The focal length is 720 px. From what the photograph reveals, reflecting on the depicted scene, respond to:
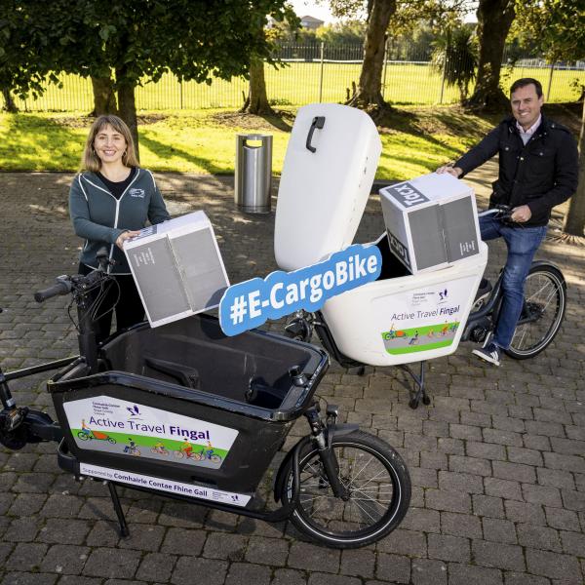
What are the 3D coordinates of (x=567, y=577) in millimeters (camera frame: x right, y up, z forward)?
(1314, -1360, 3449)

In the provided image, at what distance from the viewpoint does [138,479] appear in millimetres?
3424

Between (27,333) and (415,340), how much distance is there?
330cm

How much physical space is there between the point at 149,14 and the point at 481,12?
15.0m

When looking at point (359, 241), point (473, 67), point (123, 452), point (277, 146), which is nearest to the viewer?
point (123, 452)

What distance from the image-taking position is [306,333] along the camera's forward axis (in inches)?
168

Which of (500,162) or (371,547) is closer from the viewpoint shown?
(371,547)

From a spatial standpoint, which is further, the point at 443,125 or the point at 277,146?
the point at 443,125

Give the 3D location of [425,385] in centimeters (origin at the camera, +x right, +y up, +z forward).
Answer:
(97, -68, 529)

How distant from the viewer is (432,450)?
4.47 metres

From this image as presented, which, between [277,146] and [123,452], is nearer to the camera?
[123,452]

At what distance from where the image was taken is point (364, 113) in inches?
153

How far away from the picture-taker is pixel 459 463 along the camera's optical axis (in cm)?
435

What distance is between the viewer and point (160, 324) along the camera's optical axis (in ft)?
12.0

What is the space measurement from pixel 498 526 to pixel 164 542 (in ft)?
5.70

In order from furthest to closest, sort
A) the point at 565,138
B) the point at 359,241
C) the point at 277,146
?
the point at 277,146, the point at 359,241, the point at 565,138

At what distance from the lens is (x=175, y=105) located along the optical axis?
72.0ft

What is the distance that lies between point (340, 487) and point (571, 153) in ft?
9.62

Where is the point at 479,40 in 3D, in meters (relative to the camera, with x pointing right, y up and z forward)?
(5.35, 7.22, 20.72)

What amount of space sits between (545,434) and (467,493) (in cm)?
94

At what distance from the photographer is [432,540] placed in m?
3.69

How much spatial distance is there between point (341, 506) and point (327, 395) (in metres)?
1.29

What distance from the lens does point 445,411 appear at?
16.2 feet
